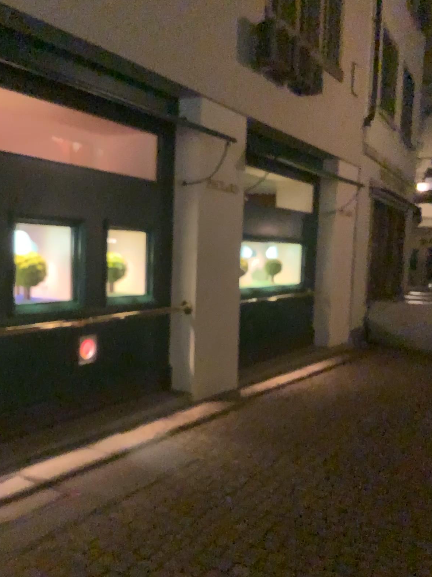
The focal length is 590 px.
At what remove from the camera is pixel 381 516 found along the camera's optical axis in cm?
369

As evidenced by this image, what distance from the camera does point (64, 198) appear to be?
4787 mm

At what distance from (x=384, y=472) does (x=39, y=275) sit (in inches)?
120

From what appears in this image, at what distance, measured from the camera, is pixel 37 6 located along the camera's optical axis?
401cm

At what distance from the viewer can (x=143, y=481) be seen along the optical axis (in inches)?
157

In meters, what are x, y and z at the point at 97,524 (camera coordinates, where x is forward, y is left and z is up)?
(3.33, 0.67, -1.33)

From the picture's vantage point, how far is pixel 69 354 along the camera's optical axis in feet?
16.3

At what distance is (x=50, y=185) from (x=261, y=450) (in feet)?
8.84

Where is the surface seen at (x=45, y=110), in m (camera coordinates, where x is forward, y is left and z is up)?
(4.68, 1.35, 1.40)

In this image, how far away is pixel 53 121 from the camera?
188 inches

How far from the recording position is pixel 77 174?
16.2 feet

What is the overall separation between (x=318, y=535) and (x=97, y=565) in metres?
1.27

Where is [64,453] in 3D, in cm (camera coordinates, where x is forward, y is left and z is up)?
(429, 111, -120)

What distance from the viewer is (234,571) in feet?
9.75

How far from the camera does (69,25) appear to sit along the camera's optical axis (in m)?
4.27

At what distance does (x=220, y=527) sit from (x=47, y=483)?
3.83 feet
